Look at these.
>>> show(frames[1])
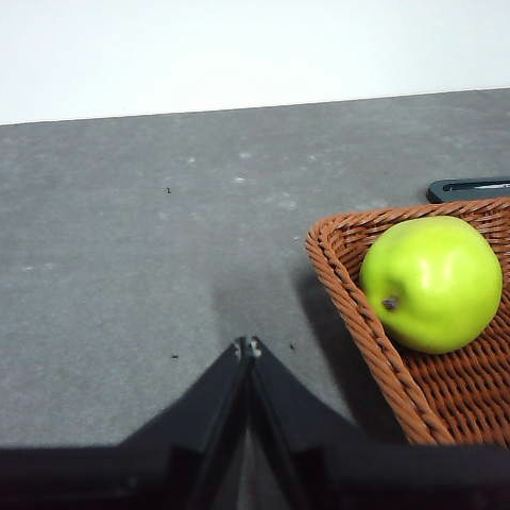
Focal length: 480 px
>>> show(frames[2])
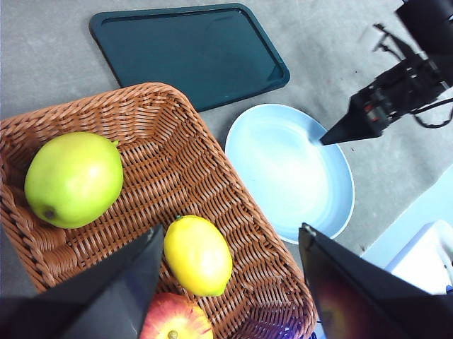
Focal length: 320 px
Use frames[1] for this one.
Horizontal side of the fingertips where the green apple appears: right
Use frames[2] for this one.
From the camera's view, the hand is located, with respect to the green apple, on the right.
